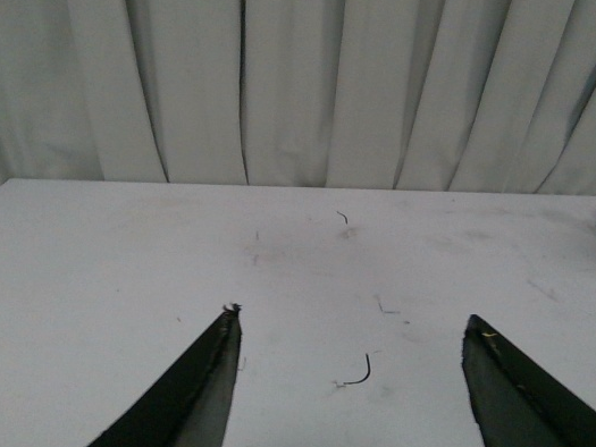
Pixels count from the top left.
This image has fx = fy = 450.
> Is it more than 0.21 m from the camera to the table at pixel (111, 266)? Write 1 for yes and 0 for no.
1
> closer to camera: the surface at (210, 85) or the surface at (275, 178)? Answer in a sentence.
Depth-wise, of the surface at (210, 85) and the surface at (275, 178), the nearer is the surface at (210, 85).
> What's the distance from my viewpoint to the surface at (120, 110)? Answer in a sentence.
From the look of it, the surface at (120, 110) is 0.612 m from the camera.
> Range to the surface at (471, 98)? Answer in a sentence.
In camera coordinates, the surface at (471, 98) has a depth of 0.606 m.
